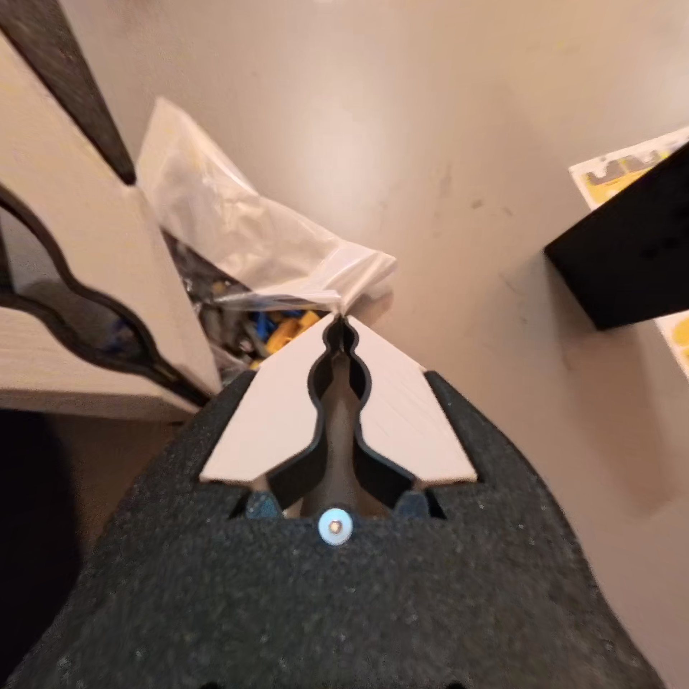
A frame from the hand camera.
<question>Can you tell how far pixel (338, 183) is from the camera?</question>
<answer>Somewhere near 175 mm.</answer>
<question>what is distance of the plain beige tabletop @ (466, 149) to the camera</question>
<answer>Depth: 180 mm.</answer>
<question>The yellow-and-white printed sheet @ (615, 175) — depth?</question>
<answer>It's 177 mm away.</answer>
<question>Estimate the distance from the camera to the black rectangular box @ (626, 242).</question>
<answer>It's about 128 mm away.</answer>
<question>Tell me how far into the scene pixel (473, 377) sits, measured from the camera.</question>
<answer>It's 156 mm away.</answer>
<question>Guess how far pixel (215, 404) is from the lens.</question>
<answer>Looks like 83 mm.</answer>
